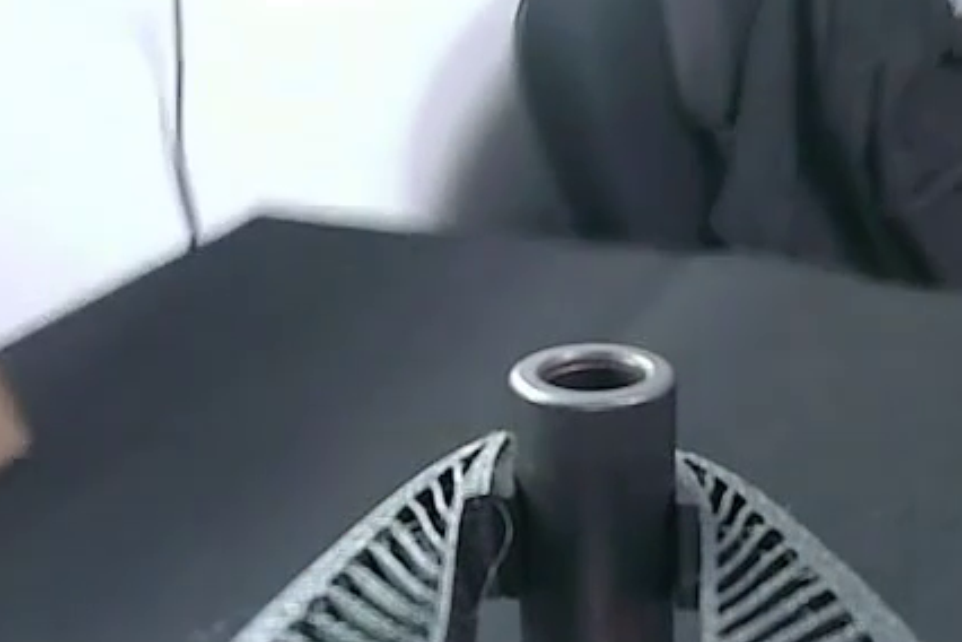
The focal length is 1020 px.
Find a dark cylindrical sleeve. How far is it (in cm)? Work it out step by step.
Location: (590, 527)
Endpoints: (512, 510), (676, 518)
Size in pixels = √((676 - 512)² + (518 - 510)²) = 164 px
Actual size ≈ 2.0 cm
Depth = focal length · actual size / size in pixels = 1020 · 2.0 / 164 = 12.4 cm
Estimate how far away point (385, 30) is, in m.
0.723
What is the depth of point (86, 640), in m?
0.326
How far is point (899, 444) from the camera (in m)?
0.355
